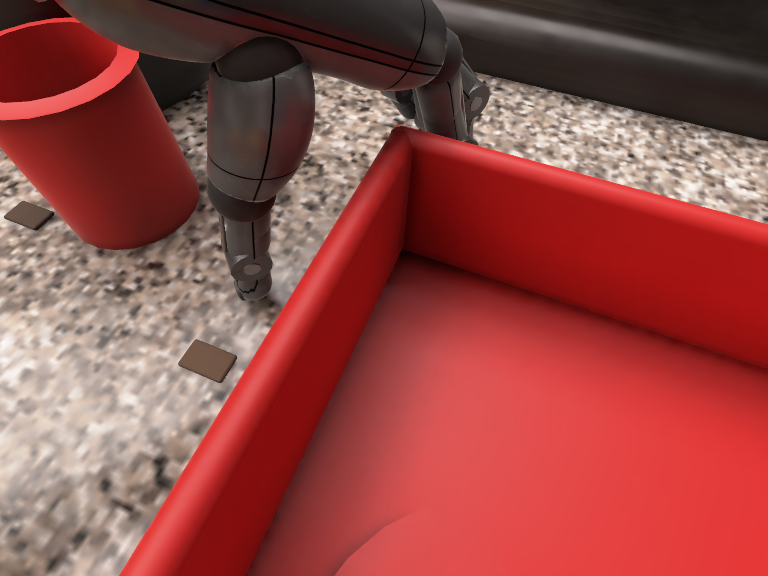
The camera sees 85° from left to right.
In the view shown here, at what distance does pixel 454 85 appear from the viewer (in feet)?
0.554

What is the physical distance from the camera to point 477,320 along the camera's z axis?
0.689 ft

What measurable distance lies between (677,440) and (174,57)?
235mm

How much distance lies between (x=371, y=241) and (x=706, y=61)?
1.032 ft

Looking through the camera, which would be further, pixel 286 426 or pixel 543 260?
pixel 543 260

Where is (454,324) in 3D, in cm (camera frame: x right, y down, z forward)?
(3.5, 1.8, 20.9)

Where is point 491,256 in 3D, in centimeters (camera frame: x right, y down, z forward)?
(5.3, -1.5, 20.6)

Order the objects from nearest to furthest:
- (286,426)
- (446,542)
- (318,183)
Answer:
(286,426), (446,542), (318,183)

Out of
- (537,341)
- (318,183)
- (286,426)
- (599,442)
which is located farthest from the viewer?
(318,183)

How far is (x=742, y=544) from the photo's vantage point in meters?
0.160

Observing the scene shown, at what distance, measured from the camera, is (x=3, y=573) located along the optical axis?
167 millimetres

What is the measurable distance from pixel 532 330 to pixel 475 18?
10.61 inches

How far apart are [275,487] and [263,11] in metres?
0.147

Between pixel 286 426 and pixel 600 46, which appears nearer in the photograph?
pixel 286 426

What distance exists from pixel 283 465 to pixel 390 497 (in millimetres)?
48

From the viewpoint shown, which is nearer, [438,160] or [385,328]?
[438,160]

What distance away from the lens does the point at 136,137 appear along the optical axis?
21.3cm

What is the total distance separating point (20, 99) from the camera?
222 mm

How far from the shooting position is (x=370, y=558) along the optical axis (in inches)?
6.00

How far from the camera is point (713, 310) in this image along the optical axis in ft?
0.590

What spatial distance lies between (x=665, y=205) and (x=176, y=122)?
0.323 metres

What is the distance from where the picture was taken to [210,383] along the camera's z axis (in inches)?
8.29

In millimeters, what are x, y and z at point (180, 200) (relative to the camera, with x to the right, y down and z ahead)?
(-124, -53, 257)
